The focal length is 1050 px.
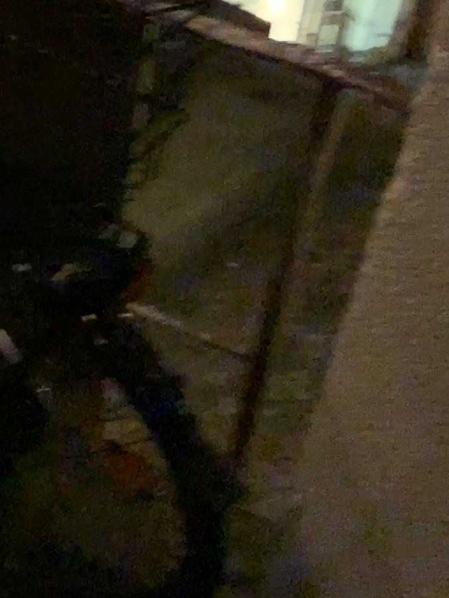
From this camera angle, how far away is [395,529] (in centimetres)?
119

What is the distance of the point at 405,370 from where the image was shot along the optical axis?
108cm

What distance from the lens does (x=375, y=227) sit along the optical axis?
1.02 metres

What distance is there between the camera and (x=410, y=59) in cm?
96

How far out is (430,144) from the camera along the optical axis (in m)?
0.93

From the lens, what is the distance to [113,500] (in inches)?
66.1

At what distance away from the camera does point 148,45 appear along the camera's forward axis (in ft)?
4.18

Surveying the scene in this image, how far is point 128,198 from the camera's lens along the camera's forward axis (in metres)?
1.19

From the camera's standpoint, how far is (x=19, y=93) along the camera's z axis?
145 centimetres
